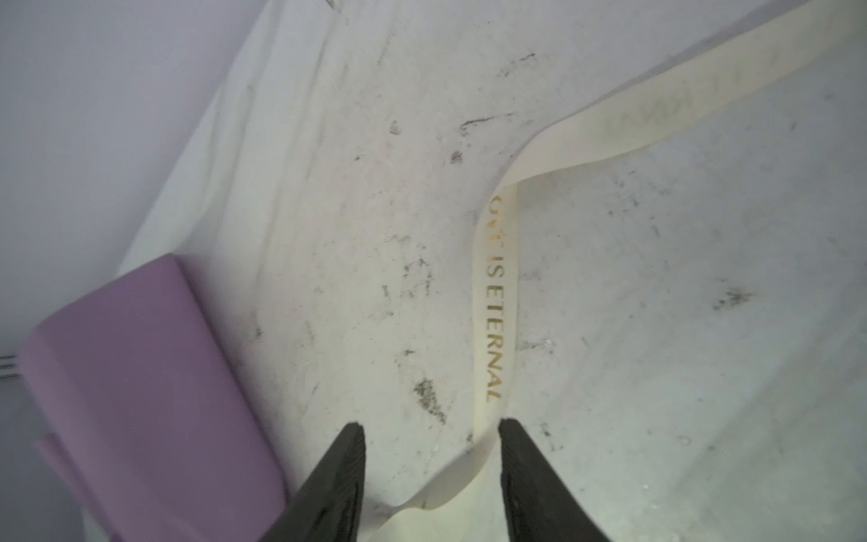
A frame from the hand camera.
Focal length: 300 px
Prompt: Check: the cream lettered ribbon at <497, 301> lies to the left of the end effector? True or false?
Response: False.

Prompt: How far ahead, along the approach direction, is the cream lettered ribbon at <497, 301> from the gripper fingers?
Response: 8.2 cm.

